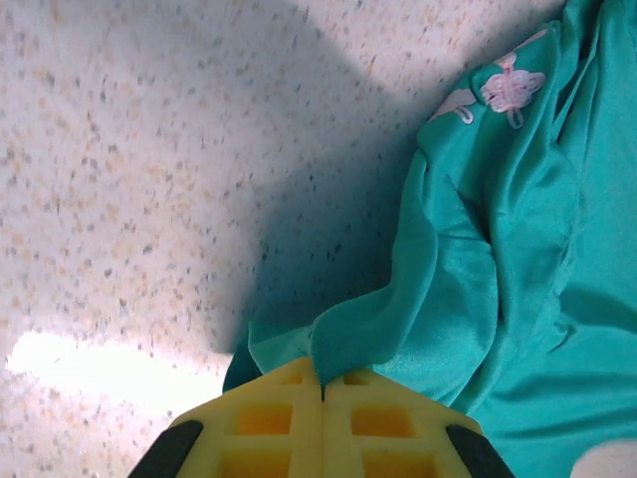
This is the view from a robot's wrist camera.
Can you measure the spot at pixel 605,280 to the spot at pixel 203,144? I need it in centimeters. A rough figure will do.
My estimate is 29 centimeters.

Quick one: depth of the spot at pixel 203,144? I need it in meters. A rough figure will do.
Approximately 0.17 meters.

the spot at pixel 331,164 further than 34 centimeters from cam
No

